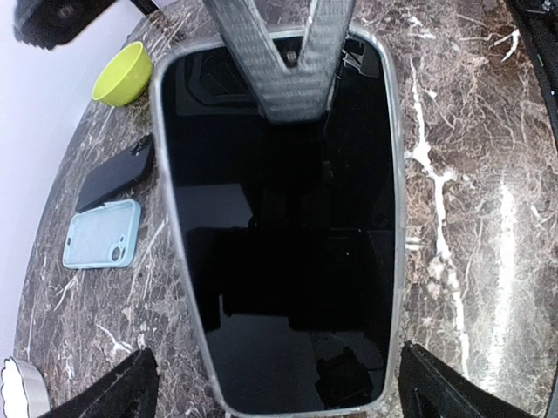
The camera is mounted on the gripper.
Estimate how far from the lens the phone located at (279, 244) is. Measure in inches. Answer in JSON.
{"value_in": 3.6}
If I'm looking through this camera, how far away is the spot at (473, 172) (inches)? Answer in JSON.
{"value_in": 6.9}
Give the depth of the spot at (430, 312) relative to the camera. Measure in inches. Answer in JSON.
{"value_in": 6.3}
